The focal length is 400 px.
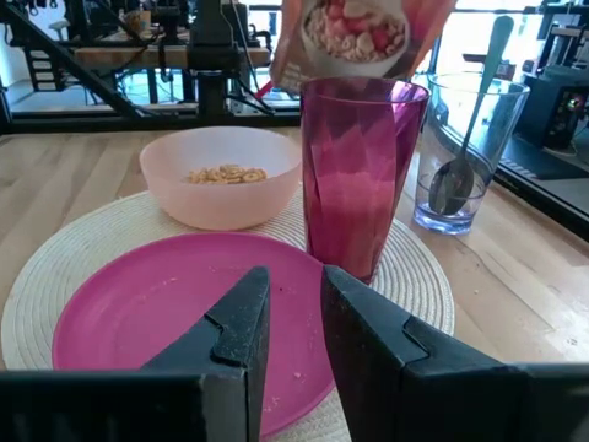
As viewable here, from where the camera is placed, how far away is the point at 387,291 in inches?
13.30

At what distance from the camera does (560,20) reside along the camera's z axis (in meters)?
3.74

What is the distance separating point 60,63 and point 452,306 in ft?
2.28

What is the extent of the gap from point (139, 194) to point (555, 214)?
1.589ft

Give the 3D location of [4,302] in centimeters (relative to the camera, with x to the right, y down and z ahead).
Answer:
(-23.3, 6.6, 30.3)

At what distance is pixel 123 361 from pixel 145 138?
0.51 m

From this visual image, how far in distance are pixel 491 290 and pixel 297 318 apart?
175mm

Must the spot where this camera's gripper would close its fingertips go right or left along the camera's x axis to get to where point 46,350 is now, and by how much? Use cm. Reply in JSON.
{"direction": "left", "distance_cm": 17.4}

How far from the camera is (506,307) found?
33.2 centimetres

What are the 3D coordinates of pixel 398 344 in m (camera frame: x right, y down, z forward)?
(0.017, 0.020, 0.067)

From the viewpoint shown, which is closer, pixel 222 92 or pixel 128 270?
pixel 128 270

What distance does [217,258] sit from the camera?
1.157 ft

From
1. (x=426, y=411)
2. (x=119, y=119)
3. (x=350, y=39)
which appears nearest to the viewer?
(x=426, y=411)

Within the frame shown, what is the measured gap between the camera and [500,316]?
323 millimetres

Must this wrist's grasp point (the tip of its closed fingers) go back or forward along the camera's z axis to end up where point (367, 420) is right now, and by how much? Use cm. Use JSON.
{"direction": "back", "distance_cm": 3.2}

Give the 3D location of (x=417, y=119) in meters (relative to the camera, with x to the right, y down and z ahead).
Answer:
(0.083, -0.068, 0.275)

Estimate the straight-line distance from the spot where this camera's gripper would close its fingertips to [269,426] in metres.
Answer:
0.14

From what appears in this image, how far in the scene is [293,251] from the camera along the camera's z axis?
0.34m

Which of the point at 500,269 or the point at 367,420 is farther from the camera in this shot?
the point at 500,269

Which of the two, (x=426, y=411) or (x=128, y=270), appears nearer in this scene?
(x=426, y=411)

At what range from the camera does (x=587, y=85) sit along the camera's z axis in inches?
131.69

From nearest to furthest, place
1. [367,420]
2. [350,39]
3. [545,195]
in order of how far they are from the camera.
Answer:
[367,420], [545,195], [350,39]

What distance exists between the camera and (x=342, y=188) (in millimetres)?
294

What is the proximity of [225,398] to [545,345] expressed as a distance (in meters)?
0.33

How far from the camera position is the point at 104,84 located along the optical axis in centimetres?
67.4

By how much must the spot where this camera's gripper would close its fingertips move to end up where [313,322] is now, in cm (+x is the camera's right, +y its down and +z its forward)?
(1.0, 5.6, 18.5)

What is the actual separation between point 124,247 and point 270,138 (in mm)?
216
